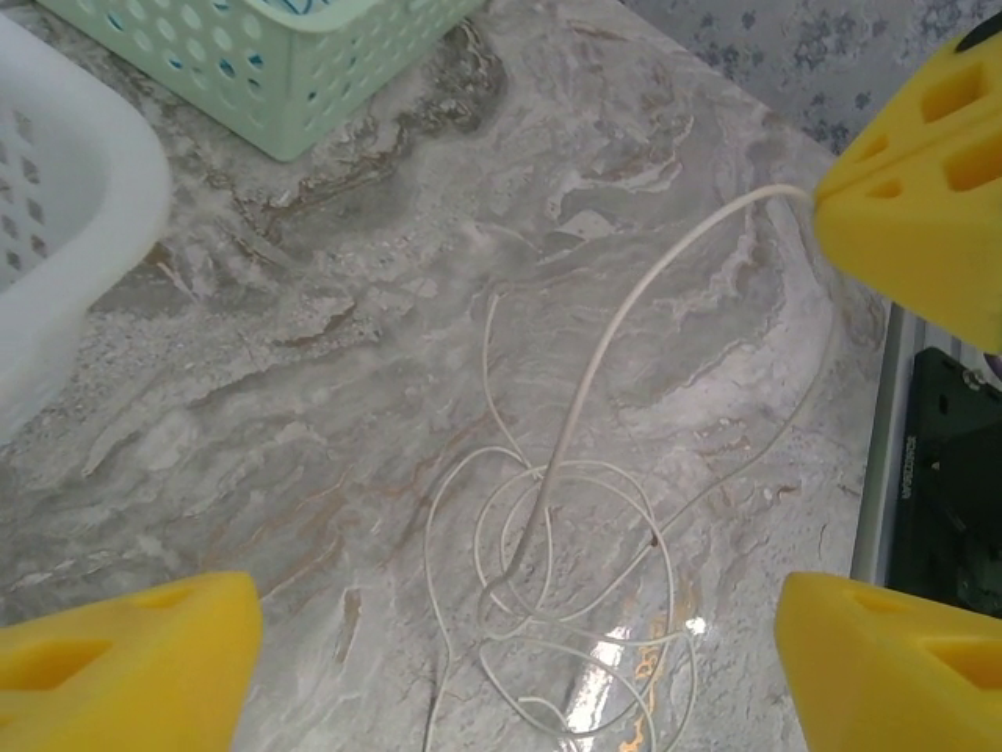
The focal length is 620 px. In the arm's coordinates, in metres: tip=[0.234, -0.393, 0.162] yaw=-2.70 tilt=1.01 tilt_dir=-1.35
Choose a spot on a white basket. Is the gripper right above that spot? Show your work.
White basket: at (85, 176)
Spot straight below the gripper: (381, 677)
Error right in the picture ≈ -0.100 m
Error up in the picture ≈ 0.102 m
Picture right, in the arm's axes = (cos(yaw), sin(yaw)) = (cos(-2.70), sin(-2.70)) = (-0.904, -0.427)
Picture up, in the arm's axes = (-sin(yaw), cos(yaw)) = (0.427, -0.904)
Move = error right × picture right + error up × picture up = -0.100 × (-0.904, -0.427) + 0.102 × (0.427, -0.904) = (0.134, -0.050) m
New position = tip + move = (0.234, -0.393) + (0.134, -0.050) = (0.368, -0.443) m
Length of the move = √(0.134² + (-0.050)²) = 0.143 m
Lined up (within 0.02 m)? 0.143 ≥ 0.02, so no
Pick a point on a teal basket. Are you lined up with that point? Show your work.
Teal basket: at (276, 69)
Spot straight below the gripper: (381, 677)
Error right in the picture ≈ -0.074 m
Error up in the picture ≈ 0.209 m
Picture right, in the arm's axes = (cos(yaw), sin(yaw)) = (cos(-2.70), sin(-2.70)) = (-0.904, -0.427)
Picture up, in the arm's axes = (-sin(yaw), cos(yaw)) = (0.427, -0.904)
Move = error right × picture right + error up × picture up = -0.074 × (-0.904, -0.427) + 0.209 × (0.427, -0.904) = (0.156, -0.157) m
New position = tip + move = (0.234, -0.393) + (0.156, -0.157) = (0.390, -0.550) m
Length of the move = √(0.156² + (-0.157)²) = 0.221 m
Lined up (within 0.02 m)? 0.221 ≥ 0.02, so no
